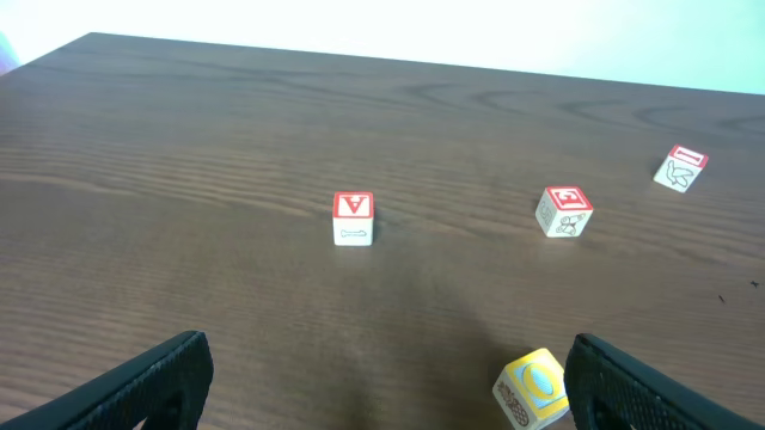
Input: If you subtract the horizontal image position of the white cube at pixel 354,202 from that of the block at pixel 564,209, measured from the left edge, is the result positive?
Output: Yes
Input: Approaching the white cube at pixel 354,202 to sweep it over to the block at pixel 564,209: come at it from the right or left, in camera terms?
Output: Left
